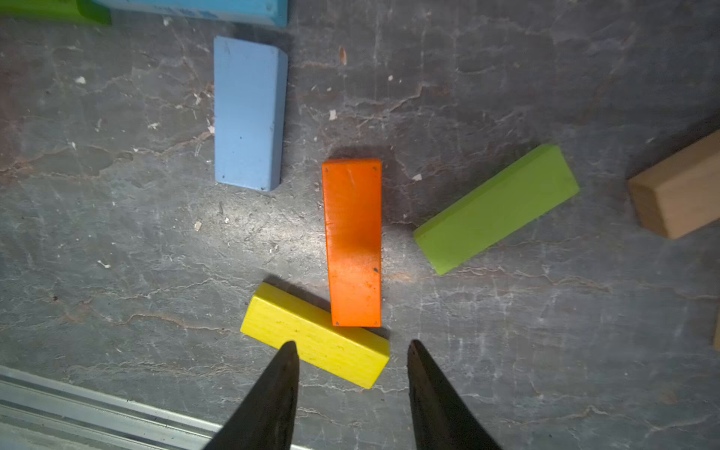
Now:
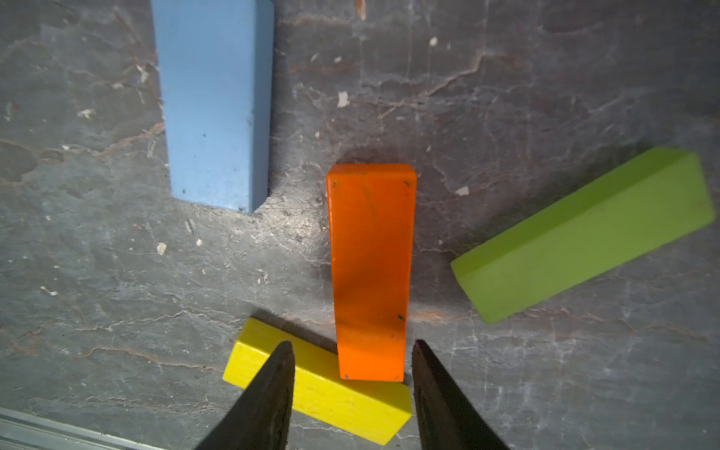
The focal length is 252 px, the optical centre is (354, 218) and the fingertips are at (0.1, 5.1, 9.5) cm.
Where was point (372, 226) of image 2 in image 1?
[353, 199]
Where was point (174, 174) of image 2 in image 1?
[218, 164]
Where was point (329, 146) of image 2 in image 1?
[323, 147]
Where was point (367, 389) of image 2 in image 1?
[353, 334]
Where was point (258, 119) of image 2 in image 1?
[276, 127]
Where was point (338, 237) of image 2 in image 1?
[329, 209]
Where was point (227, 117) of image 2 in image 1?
[256, 125]
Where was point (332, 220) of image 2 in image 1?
[325, 196]
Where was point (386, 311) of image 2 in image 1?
[365, 265]
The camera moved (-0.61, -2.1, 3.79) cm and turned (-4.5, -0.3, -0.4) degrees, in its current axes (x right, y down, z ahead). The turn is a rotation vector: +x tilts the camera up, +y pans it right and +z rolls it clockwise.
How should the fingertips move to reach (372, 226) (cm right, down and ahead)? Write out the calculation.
Match in image 1: (353, 199)
Lens distortion: small
Corrected for the turn = (353, 199) rotated by (4.5, 0.3, 0.4) degrees = (355, 179)
Shift in y = 179 - 226 = -47 px
Pixels from centre = 179 - 218 = -39 px
Depth = (focal length × move down - pixels from centre × move ahead) / shift = (252 × (-2.1) - (-39) × 3.79) / (-47) = (-529.2 - (-147.81)) / (-47) = -381.39 / (-47) = 8.1 cm
Right of the camera = (x - centre x) × depth / focal length = (372 - 354) × 8.1 / 252 = 0.6 cm
Down from the camera = (y - centre y) × depth / focal length = (226 - 218) × 8.1 / 252 = 0.3 cm
From the fingertips = (right, down, depth) - fingertips = (0.6, 0.3, 8.1) - (0.1, 5.1, 9.5) = (0.5, -4.8, -1.4) cm
Between the fingers? no
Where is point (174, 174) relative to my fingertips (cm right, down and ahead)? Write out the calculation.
Match in image 1: (218, 164)
Lens distortion: small
Corrected for the turn = (218, 164) rotated by (4.5, 0.3, 0.4) degrees = (217, 142)
Shift in x = 217 - 174 = 43 px
Pixels from centre = 217 - 354 = -137 px
Depth = (focal length × move right - pixels from centre × move ahead) / shift = (252 × (-0.61) - (-137) × 3.79) / 43 = (-153.72 - (-519.23)) / 43 = 365.51 / 43 = 8.5 cm
Right of the camera = (x - centre x) × depth / focal length = (174 - 354) × 8.5 / 252 = -6.1 cm
Down from the camera = (y - centre y) × depth / focal length = (174 - 218) × 8.5 / 252 = -1.5 cm
From the fingertips = (right, down, depth) - fingertips = (-6.1, -1.5, 8.5) - (0.1, 5.1, 9.5) = (-6.2, -6.6, -1.0) cm
Between the fingers? no
